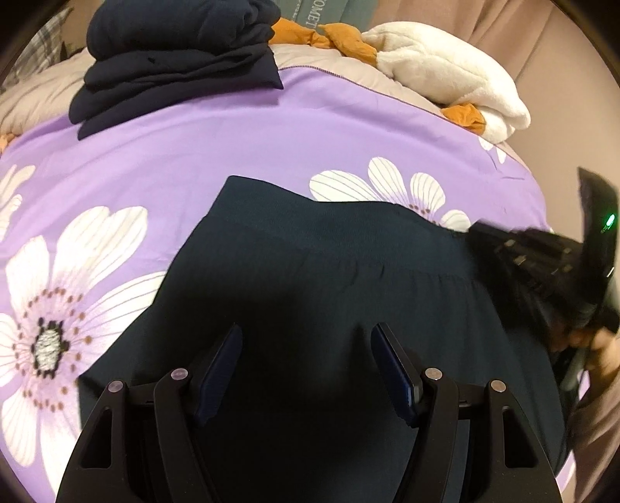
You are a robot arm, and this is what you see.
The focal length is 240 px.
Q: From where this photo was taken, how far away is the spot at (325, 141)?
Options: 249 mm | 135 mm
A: 249 mm
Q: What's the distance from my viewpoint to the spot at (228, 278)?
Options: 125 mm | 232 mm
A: 125 mm
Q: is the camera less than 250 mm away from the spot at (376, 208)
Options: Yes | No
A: Yes
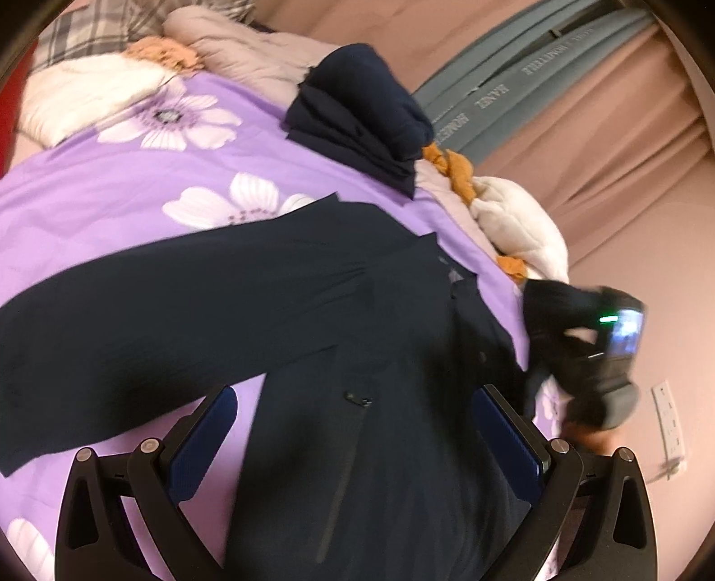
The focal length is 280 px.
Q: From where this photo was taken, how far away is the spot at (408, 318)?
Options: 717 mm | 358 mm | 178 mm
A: 358 mm
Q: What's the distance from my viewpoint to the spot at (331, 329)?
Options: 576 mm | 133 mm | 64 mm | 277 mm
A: 277 mm
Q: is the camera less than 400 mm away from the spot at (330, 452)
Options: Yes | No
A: Yes
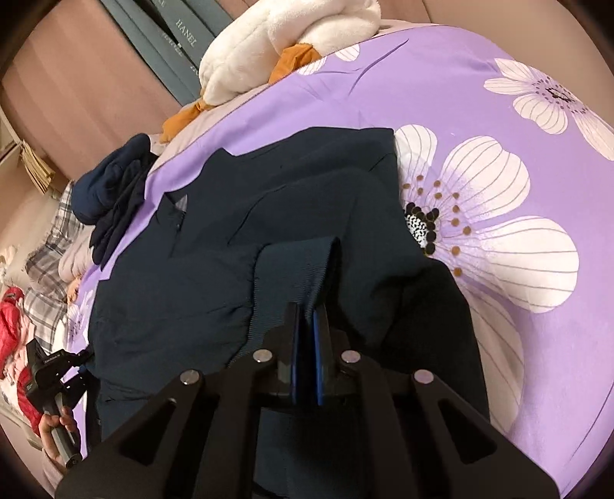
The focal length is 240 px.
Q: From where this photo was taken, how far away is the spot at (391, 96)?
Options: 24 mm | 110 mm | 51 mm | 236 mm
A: 236 mm
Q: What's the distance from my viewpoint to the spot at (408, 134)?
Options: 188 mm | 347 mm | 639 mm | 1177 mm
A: 188 mm
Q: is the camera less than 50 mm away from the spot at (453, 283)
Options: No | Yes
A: No
